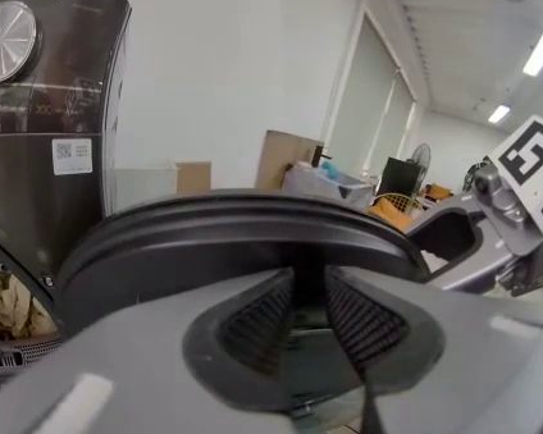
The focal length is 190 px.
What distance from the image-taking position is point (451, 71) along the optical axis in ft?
5.78

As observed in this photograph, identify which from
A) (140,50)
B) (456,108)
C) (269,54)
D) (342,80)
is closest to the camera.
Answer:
(140,50)

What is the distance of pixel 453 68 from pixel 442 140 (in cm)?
233.4

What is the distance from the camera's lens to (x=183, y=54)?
62.2cm

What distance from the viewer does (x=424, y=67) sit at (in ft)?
6.86

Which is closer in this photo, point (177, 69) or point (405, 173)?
point (177, 69)

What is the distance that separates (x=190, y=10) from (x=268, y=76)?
0.53 meters

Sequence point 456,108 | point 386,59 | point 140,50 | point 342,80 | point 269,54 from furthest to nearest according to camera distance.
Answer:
point 456,108 → point 386,59 → point 342,80 → point 269,54 → point 140,50

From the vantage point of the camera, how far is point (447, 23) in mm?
920

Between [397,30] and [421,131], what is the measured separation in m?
3.45

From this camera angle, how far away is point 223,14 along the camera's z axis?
0.59 metres

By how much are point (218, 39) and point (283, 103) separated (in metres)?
0.54

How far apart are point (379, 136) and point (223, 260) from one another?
3375 millimetres

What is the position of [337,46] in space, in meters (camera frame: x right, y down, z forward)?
(0.472, -1.294, 1.054)

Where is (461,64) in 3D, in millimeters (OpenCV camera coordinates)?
(2865, -2208, 1461)

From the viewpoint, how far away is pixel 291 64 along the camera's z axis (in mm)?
942

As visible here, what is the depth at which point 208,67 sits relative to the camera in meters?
0.71

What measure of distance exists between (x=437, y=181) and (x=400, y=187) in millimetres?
3382

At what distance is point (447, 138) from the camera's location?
3.35 m

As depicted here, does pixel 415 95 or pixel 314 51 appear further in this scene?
pixel 415 95

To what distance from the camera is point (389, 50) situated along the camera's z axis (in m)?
1.67

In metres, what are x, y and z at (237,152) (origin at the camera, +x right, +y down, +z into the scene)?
(-0.201, -0.359, 1.062)
